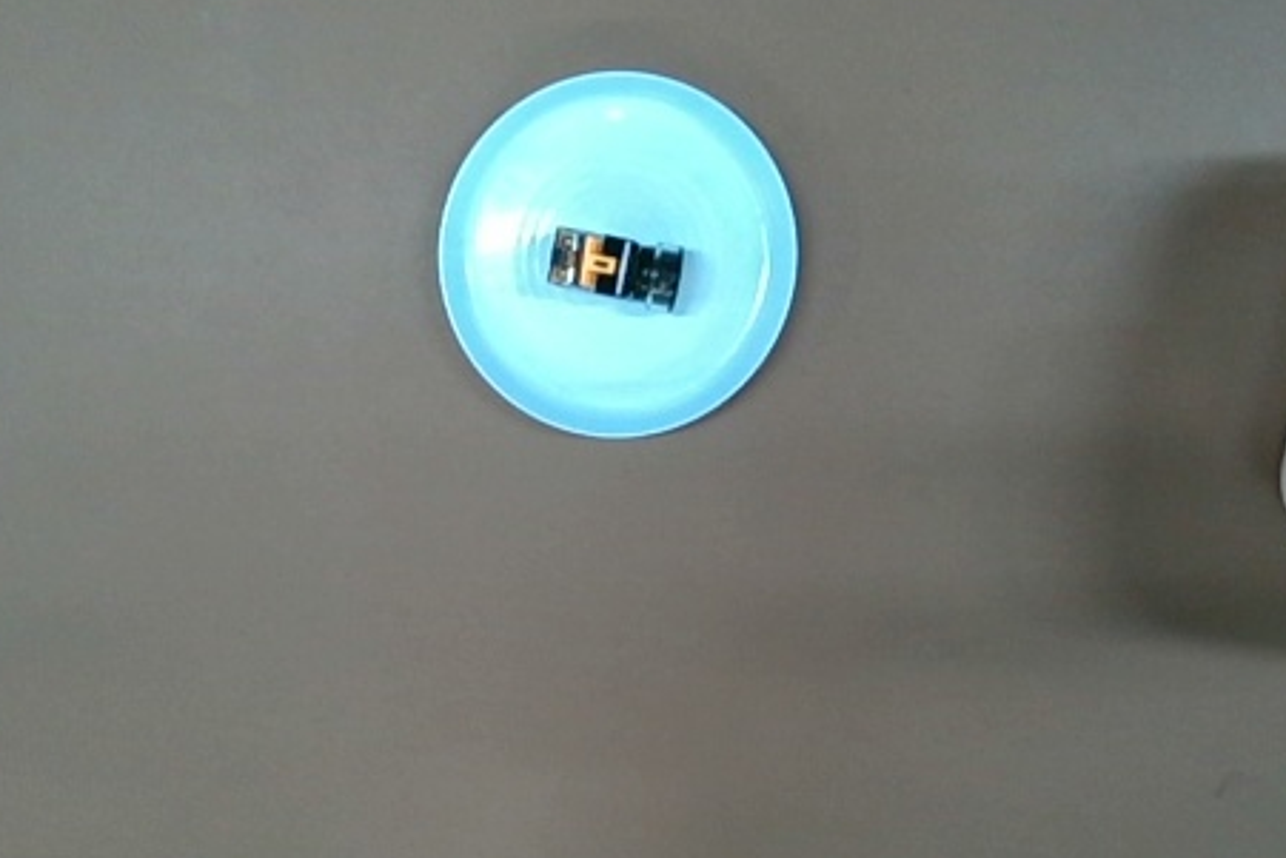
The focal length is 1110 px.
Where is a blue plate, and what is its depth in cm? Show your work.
Position in the image: (637, 158)
Opposite edges: (490, 381), (746, 125)
Apparent span = sqrt((746 - 490)^2 + (381 - 125)^2) = 362 px
Actual span: about 18.5 cm
Distance = focal length * actual span / apparent span = 1110 * 18.5 / 362 = 56.7 cm
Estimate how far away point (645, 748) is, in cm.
63.4
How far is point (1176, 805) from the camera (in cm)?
62.1
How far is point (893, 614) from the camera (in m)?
0.611
